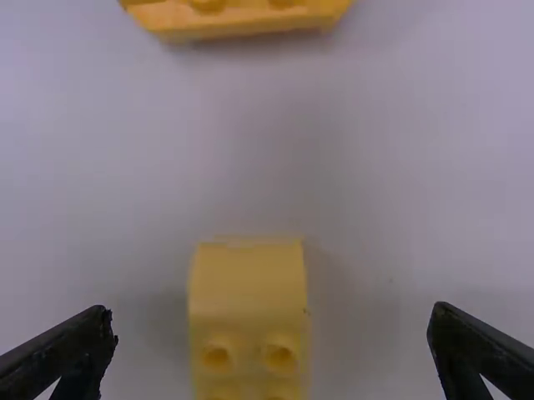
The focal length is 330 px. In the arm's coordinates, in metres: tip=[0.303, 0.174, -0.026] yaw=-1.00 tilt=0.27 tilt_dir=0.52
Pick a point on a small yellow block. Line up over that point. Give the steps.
Small yellow block: at (249, 287)
Where the gripper would land: (270, 323)
Offset right in the image: about -0.005 m
Offset up in the image: about 0.016 m
Image right, in the arm's axes = (cos(yaw), sin(yaw)) = (cos(-1.00), sin(-1.00)) = (0.540, -0.841)
Image up, in the arm's axes = (-sin(yaw), cos(yaw)) = (0.841, 0.540)
Move = offset right * image right + offset up * image up = -0.005 * (0.540, -0.841) + 0.016 * (0.841, 0.540) = (0.011, 0.013) m
Target = tip + move = (0.303, 0.174) + (0.011, 0.013) = (0.314, 0.187) m
Length of the move = sqrt(0.011^2 + 0.013^2) = 0.017 m
Lined up before the move (within 0.02 m)? 0.017 < 0.02, so yes
